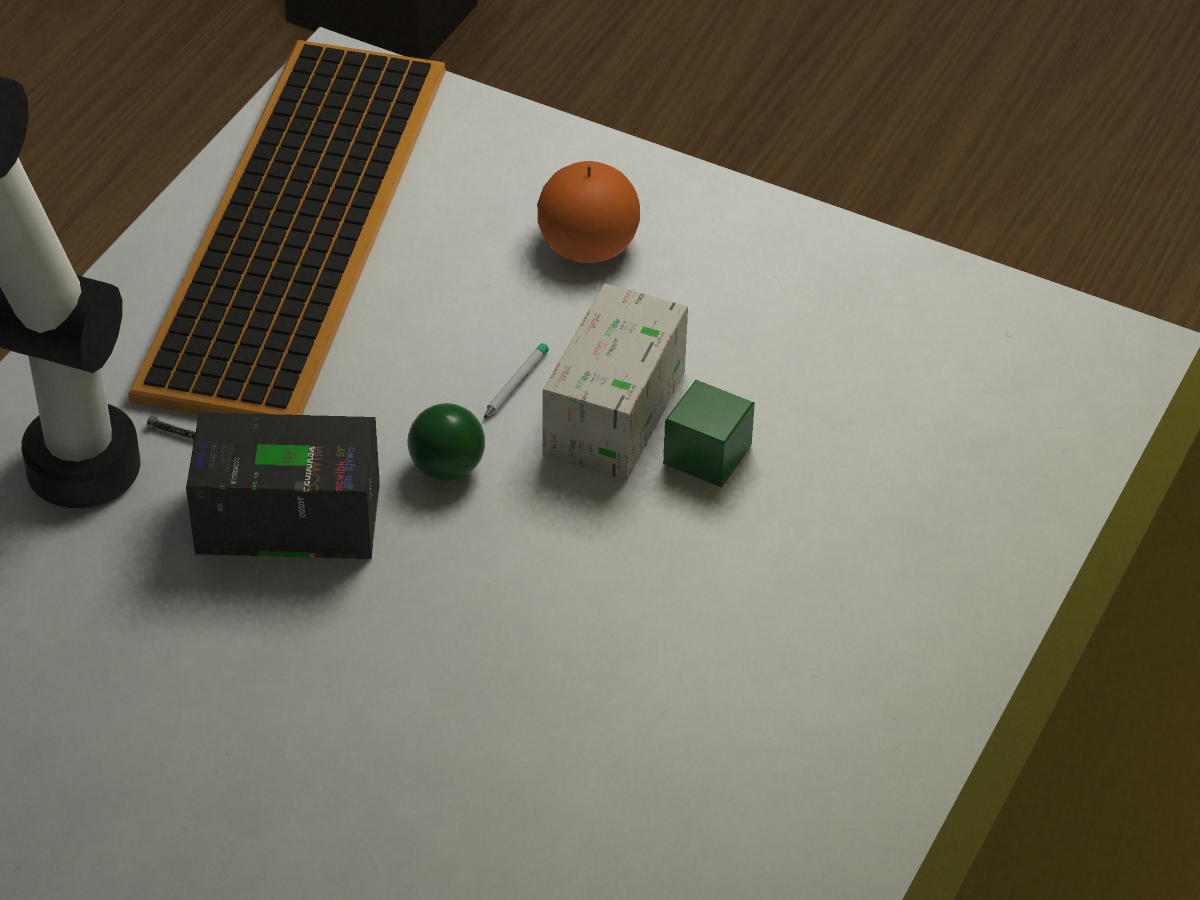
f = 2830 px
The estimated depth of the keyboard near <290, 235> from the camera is two hundred twenty-four centimetres.
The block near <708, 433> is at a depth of two hundred five centimetres.
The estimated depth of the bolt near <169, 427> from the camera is two hundred ten centimetres.
